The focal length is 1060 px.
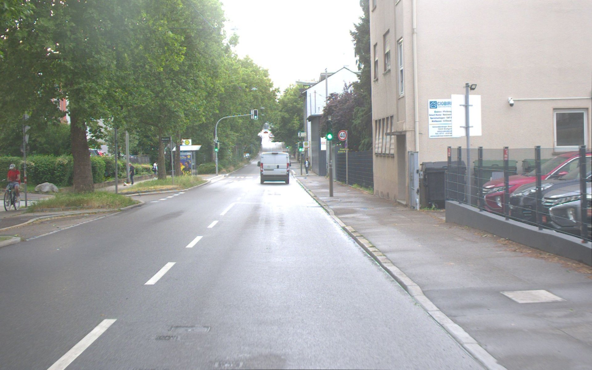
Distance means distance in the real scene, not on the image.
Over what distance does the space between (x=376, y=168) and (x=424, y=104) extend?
54.2 ft

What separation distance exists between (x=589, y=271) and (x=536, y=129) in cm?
2004

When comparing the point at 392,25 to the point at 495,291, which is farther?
the point at 392,25

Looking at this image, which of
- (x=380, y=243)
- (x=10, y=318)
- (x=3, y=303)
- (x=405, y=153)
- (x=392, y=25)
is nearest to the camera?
(x=10, y=318)

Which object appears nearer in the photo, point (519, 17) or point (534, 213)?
point (534, 213)

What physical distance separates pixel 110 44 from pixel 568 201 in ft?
74.1

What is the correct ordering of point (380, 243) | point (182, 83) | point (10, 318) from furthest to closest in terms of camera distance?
point (182, 83), point (380, 243), point (10, 318)

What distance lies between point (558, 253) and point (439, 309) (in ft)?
16.4

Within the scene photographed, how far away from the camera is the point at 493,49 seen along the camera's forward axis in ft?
108

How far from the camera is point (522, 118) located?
109ft

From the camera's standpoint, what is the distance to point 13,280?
13953 millimetres

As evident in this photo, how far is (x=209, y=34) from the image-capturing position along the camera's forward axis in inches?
2391

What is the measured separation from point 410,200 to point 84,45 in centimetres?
1168

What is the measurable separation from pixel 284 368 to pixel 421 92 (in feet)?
84.0

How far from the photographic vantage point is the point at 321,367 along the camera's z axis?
8191 millimetres

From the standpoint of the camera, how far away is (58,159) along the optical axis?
2373 inches

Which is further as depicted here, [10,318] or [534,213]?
[534,213]

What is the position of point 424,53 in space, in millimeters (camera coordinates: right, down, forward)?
(4069, -3952, 32900)

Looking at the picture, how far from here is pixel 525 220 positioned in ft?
60.8

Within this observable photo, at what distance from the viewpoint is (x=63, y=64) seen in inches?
1522

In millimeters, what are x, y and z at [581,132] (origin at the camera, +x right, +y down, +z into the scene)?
(9715, -1635, 35707)

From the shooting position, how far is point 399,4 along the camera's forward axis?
3705 cm

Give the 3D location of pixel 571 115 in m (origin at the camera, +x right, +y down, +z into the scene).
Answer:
(9.41, -2.21, 35.77)
